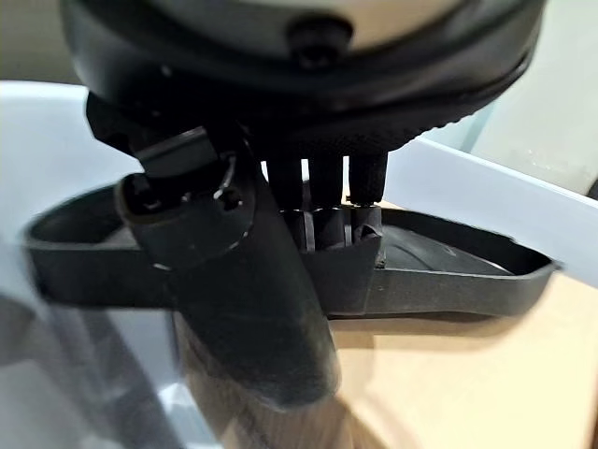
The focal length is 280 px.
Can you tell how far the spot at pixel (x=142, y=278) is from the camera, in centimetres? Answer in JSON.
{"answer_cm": 10.8}

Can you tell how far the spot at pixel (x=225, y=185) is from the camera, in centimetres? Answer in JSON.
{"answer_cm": 5.6}

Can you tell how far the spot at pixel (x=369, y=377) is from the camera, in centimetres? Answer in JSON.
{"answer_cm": 10.8}

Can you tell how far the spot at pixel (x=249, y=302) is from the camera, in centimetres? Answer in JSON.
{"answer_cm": 6.5}

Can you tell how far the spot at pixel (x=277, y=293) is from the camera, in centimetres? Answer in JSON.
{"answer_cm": 6.6}

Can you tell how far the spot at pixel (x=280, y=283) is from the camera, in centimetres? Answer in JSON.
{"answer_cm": 6.6}

